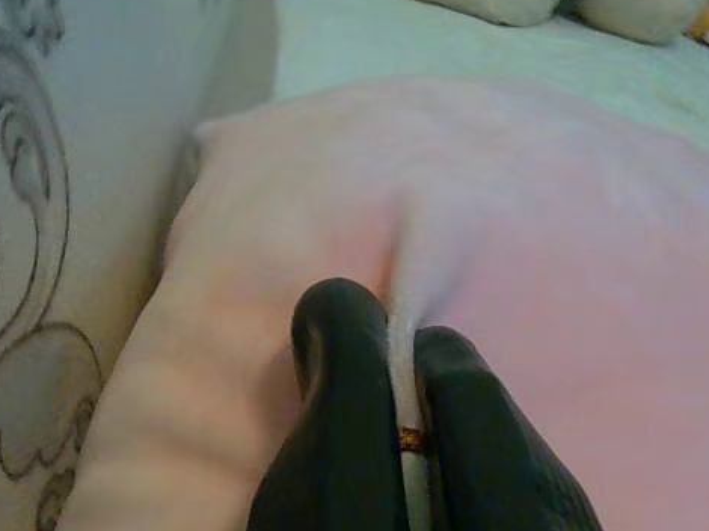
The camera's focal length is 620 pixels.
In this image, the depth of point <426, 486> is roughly 7 centimeters.
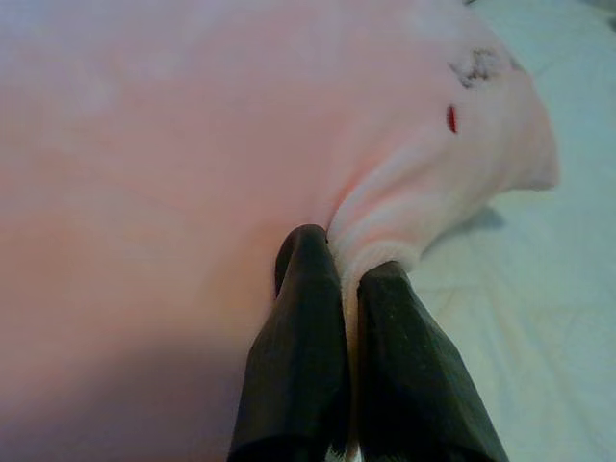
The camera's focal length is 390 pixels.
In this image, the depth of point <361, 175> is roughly 11 centimeters.
